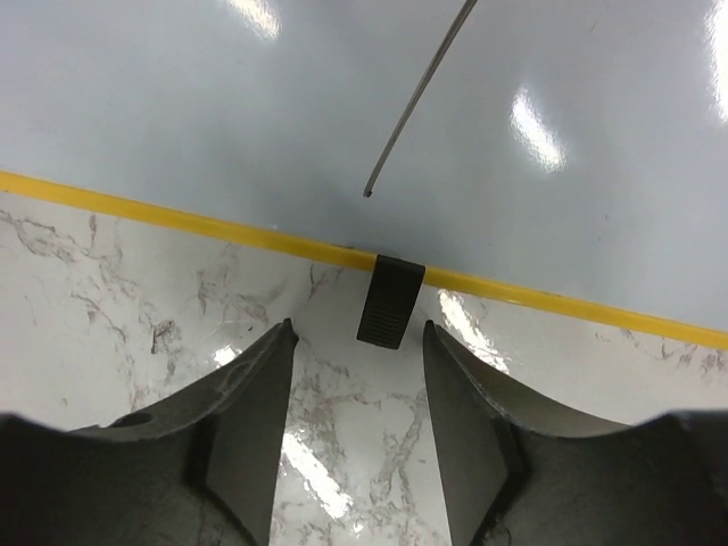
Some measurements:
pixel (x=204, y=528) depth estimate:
69 millimetres
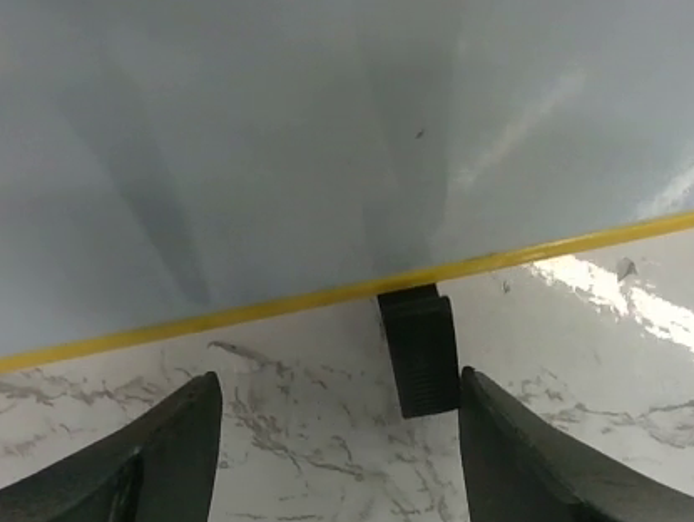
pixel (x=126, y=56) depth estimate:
161 millimetres
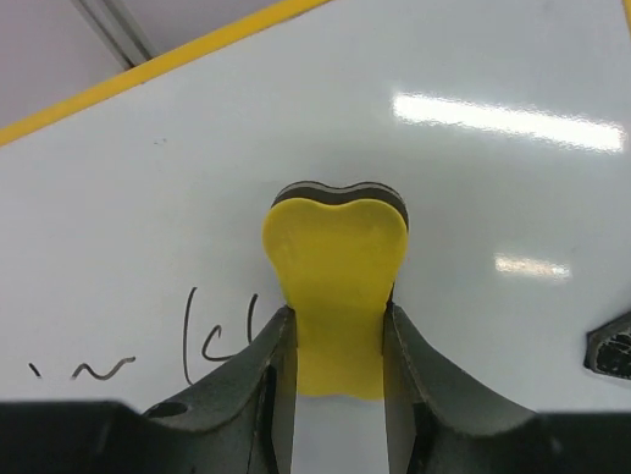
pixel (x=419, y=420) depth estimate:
71 millimetres
